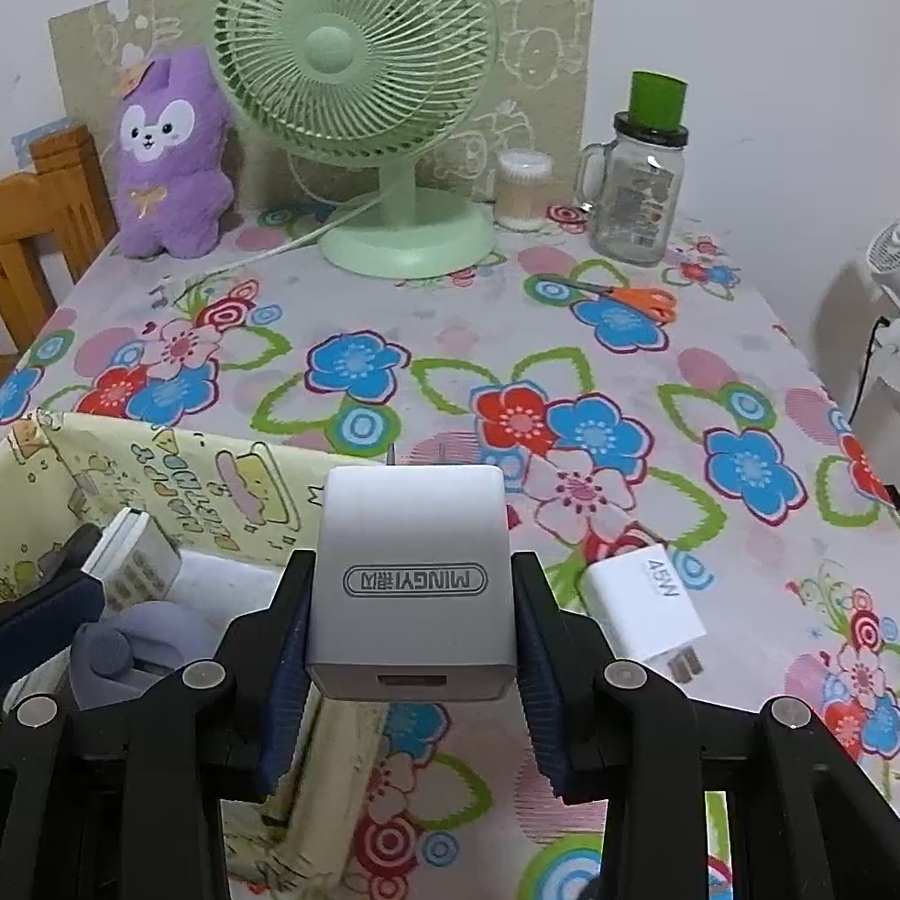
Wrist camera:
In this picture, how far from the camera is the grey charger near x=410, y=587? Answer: 0.101 m
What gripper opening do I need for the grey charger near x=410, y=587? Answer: 0.037 m
